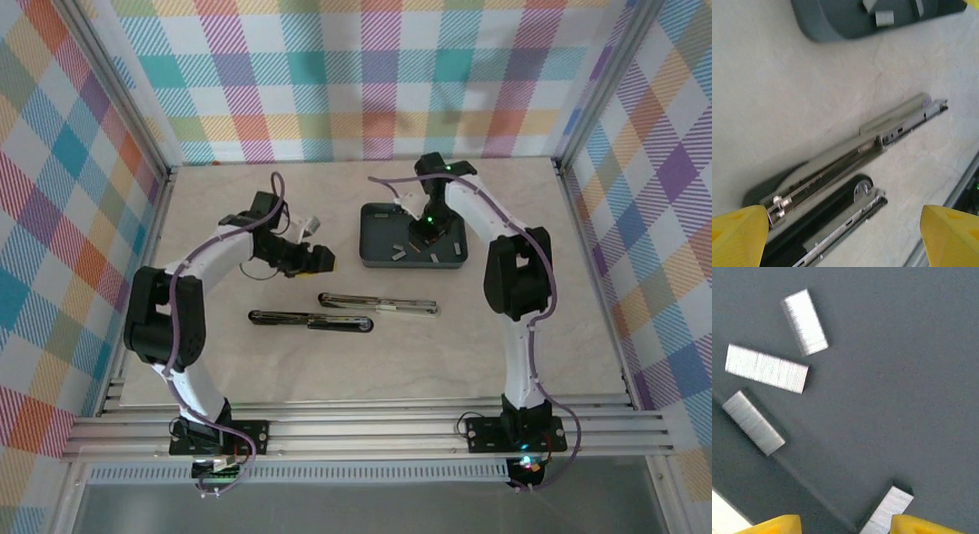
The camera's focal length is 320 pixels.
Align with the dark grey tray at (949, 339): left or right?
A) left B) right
B)
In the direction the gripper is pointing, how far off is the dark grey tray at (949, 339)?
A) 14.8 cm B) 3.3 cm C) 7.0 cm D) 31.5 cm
C)
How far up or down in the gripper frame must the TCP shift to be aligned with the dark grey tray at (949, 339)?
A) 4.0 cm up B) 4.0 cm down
A)
